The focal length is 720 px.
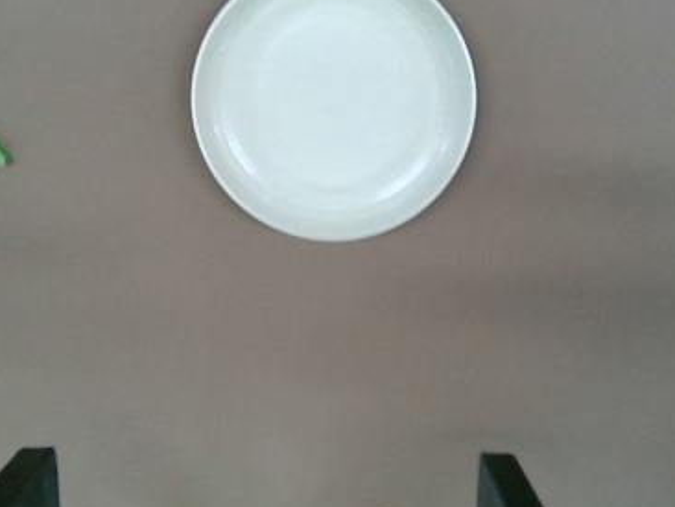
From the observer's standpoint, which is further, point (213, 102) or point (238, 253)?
point (238, 253)

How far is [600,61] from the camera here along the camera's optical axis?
0.50 metres

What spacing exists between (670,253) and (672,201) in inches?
1.60

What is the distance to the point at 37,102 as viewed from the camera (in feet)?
1.69

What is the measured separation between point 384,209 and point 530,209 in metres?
0.11

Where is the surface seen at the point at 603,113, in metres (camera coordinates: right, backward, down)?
(0.191, -0.509, -0.101)

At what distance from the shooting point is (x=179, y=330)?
22.70 inches

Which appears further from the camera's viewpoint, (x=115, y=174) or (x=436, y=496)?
(x=436, y=496)

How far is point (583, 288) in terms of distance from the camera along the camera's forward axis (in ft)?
1.82

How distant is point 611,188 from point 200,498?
1.398ft

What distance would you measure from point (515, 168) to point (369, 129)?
0.11m

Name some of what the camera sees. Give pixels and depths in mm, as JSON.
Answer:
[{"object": "beige plate", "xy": [332, 96], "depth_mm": 508}]

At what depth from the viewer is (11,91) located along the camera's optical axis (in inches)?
20.15

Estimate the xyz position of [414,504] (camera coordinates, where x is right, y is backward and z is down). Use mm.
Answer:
(65, -626, 214)

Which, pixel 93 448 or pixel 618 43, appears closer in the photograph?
pixel 618 43

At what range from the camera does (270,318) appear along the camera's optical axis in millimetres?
570

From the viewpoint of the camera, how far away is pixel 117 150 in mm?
527

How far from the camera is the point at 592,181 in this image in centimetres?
52.6
